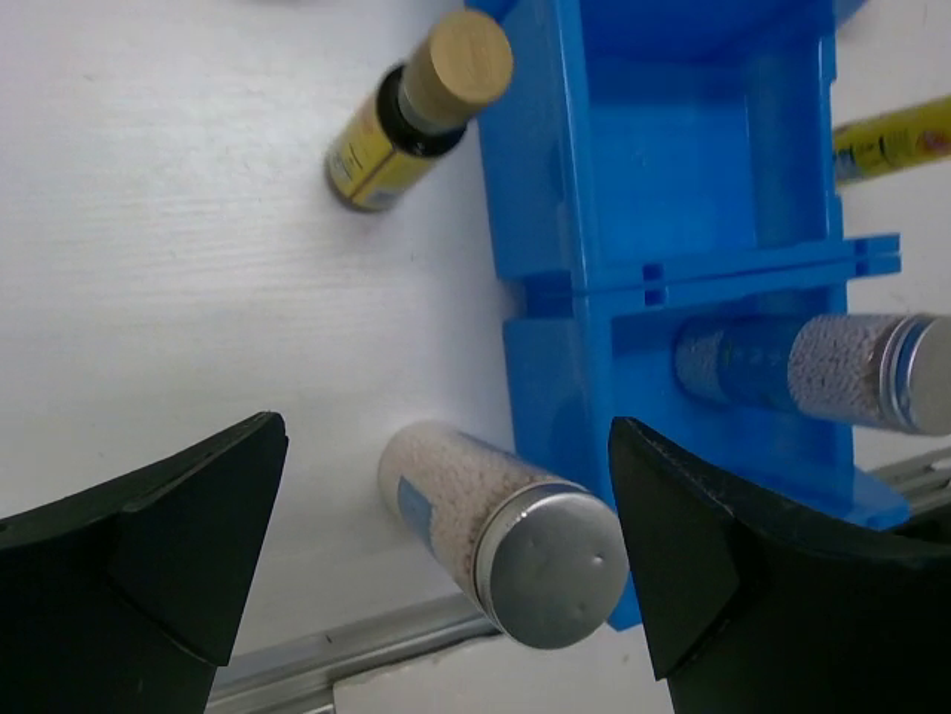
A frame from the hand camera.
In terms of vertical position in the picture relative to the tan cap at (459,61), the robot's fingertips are further down.
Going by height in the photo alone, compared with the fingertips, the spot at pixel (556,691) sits lower.
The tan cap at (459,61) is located 4.3in from the end effector's fingertips.
